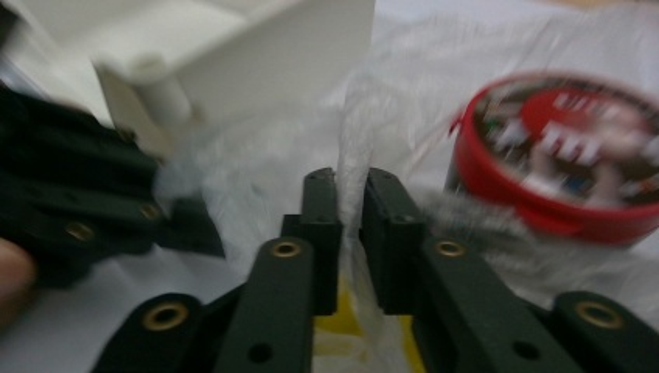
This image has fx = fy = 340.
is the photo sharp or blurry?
it's quite blurry, especially toward the edges and background.
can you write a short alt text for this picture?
a black gripper pinches a translucent plastic bag near a round container with a red rim.
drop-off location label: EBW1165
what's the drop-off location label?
EBW1165
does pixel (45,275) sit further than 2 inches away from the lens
Yes.
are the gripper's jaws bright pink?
no, the jaws are black.
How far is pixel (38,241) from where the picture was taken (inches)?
3.8
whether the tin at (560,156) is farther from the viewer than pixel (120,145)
No.
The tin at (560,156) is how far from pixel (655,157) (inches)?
0.9
